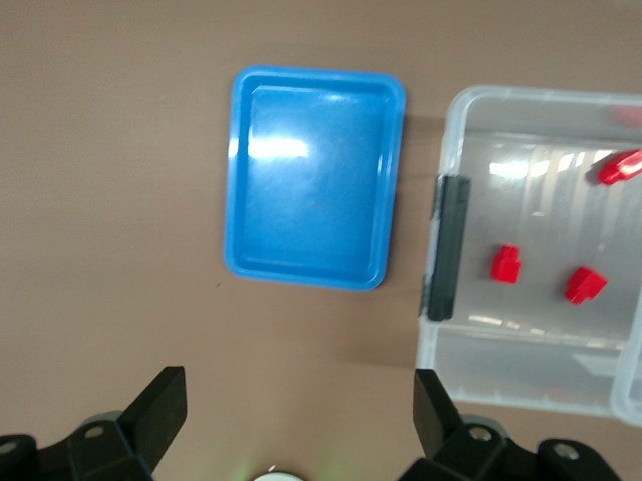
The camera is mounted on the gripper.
Query: At what distance from the camera does the tray seen at (316, 190) appear? Reply in plain English.
Result: Close to 24.9 inches.
Query: What distance separates the box seen at (471, 341) from the camera? Reply in plain English.
Result: That's 25.2 inches.
Query: Based on this photo, what's the distance between the point at (557, 313) and the tray seen at (316, 190)? Reply in plain English.
Result: I get 17.4 inches.
